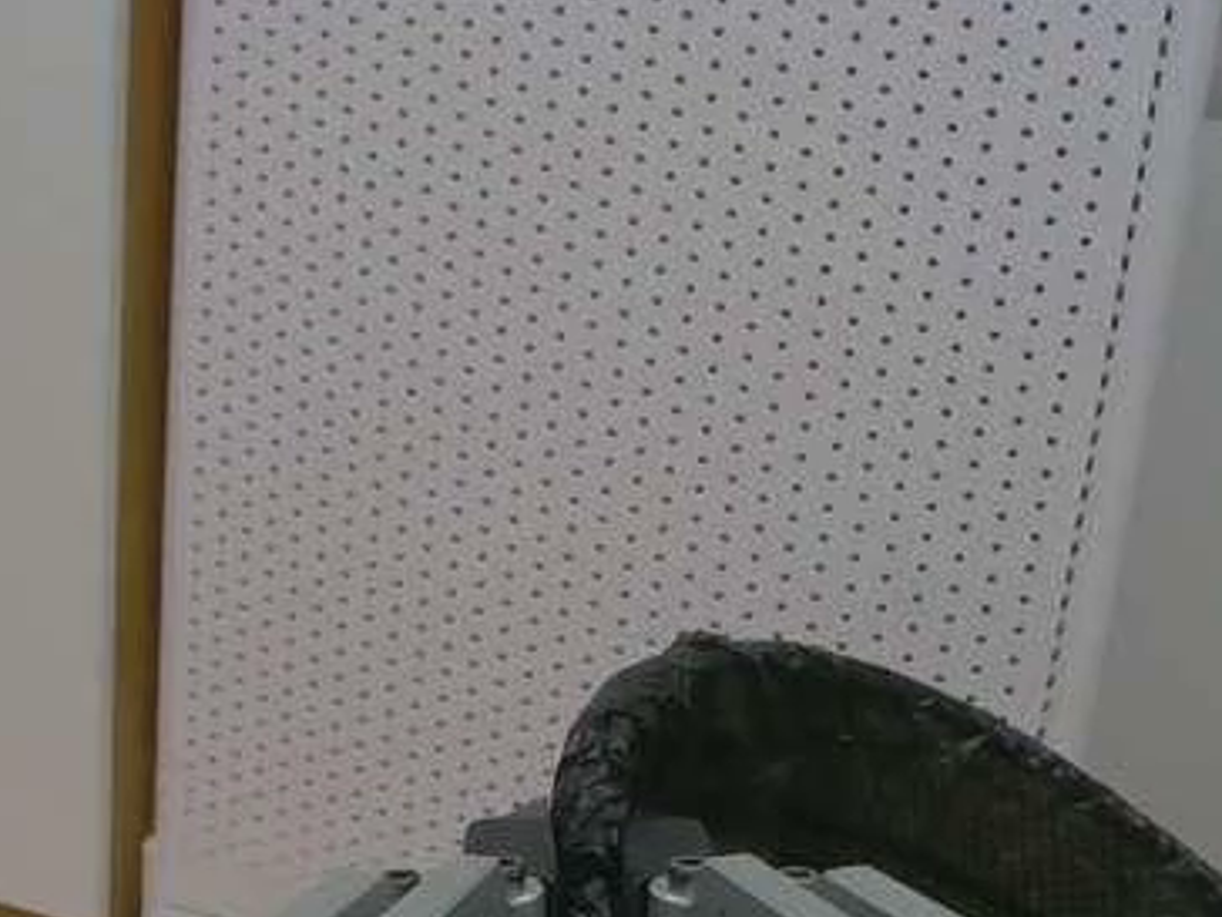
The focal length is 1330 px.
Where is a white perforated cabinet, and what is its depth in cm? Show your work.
Location: (679, 287)
Opposite edges: (175, 306), (1148, 328)
Size in the image = sqrt((1148 - 175)^2 + (328 - 306)^2) = 973 px
Real size: about 53.7 cm
Depth = focal length * real size / size in the image = 1330 * 53.7 / 973 = 73.4 cm
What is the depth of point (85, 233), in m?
0.796
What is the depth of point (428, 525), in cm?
77.1
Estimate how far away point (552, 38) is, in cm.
69.7
